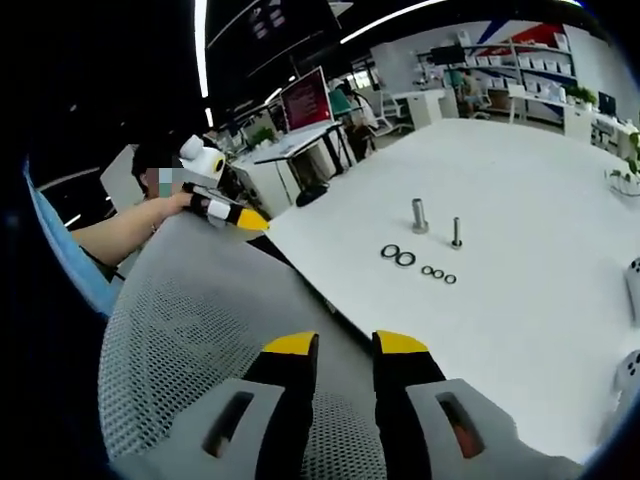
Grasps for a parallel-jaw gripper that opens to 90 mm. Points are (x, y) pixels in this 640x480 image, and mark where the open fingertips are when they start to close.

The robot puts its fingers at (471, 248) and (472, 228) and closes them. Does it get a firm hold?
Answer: No

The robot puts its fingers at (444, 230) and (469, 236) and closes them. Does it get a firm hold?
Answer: Yes

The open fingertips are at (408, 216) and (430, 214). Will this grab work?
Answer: Yes

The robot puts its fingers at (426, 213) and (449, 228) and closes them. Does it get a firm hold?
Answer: No

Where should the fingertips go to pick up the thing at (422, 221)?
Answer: [[402, 218], [435, 211]]

